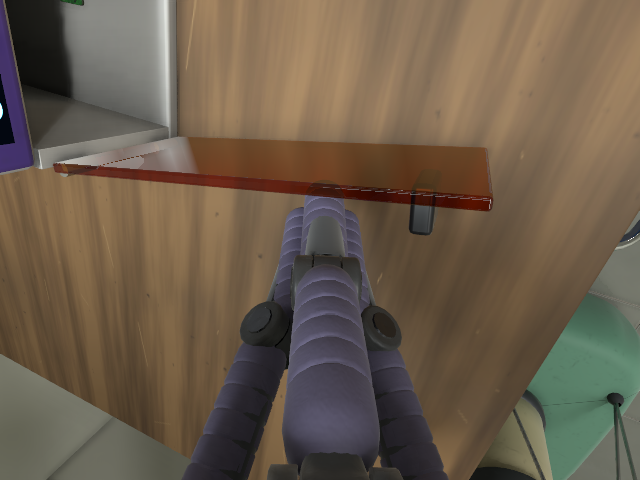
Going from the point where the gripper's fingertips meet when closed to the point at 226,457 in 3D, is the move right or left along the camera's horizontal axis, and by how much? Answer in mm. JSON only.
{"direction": "left", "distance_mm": 21}

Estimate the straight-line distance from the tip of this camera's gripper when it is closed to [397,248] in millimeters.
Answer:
69

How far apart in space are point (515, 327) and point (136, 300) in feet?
0.842

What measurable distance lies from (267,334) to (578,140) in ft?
0.451

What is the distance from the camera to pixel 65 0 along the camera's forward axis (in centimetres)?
19.1

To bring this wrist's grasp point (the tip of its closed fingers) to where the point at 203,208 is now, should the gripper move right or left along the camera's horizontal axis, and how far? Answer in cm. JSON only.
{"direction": "left", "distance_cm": 7.1}

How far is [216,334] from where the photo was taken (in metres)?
0.264

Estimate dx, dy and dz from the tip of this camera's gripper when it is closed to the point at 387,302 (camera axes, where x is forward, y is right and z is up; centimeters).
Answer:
(7.1, 3.6, -3.8)

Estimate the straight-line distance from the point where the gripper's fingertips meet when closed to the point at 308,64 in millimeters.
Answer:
85

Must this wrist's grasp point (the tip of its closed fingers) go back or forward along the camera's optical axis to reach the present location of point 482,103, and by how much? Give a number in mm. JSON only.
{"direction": "forward", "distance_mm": 19}

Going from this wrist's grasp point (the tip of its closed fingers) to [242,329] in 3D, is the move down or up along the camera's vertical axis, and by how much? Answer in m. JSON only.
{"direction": "down", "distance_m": 0.028}

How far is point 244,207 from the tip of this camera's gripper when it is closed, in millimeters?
94

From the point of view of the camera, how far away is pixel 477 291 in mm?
181

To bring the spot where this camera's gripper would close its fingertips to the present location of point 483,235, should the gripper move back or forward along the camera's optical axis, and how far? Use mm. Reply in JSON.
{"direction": "forward", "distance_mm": 39}

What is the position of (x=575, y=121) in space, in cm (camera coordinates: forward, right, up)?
(14.1, 9.7, 4.5)

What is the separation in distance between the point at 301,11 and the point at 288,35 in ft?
0.037

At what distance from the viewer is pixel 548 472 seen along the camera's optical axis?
66.4 centimetres

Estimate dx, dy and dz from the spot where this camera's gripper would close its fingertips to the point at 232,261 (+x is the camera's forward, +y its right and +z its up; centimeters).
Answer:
(10.1, -5.6, -1.7)

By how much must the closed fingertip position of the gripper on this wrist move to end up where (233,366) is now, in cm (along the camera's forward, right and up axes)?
(-3.5, -2.3, -3.6)

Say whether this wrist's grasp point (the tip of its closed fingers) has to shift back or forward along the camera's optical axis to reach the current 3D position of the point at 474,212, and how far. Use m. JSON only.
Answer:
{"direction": "forward", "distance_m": 0.036}
